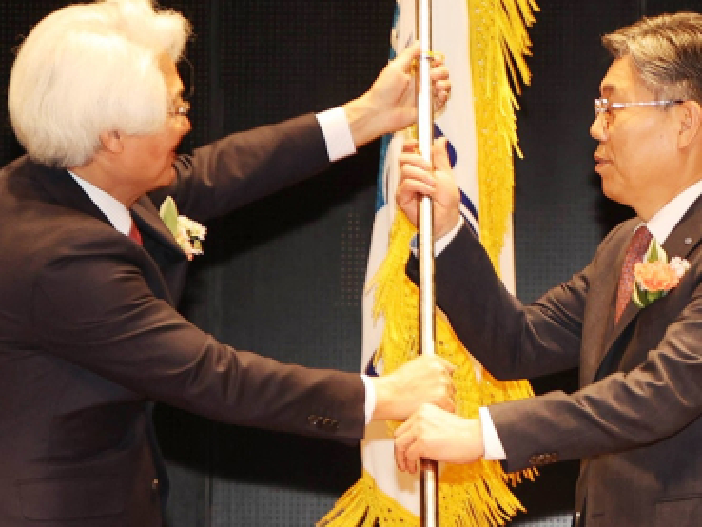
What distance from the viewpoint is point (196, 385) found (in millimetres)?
4947

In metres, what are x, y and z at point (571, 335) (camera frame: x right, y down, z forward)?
(0.49, 0.16, 5.99)

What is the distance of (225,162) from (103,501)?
4.90ft

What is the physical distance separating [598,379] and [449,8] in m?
1.53

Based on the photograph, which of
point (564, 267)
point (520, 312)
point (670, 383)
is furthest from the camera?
point (564, 267)

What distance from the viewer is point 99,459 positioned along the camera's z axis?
4.88 m

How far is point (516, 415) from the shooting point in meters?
4.89

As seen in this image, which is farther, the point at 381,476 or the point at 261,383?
the point at 381,476

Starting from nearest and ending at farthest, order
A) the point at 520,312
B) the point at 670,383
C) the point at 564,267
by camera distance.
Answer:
the point at 670,383 < the point at 520,312 < the point at 564,267

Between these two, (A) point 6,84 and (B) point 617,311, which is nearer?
(B) point 617,311

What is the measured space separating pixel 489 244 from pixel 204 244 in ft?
4.70

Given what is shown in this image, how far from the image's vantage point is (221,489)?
7.71m

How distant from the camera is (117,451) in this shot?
4.97m

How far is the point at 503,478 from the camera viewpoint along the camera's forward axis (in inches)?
255

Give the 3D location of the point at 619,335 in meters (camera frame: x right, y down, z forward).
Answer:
(0.51, 0.14, 5.09)

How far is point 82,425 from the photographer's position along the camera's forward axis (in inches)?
193

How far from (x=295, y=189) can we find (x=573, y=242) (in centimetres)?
81

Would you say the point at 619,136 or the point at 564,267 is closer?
the point at 619,136

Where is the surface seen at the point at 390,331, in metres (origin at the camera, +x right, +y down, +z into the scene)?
(0.09, 0.16, 6.30)

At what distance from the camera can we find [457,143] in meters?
6.45

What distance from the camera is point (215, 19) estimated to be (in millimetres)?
7753

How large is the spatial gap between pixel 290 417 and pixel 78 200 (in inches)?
22.5

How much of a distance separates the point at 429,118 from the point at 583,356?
57 centimetres
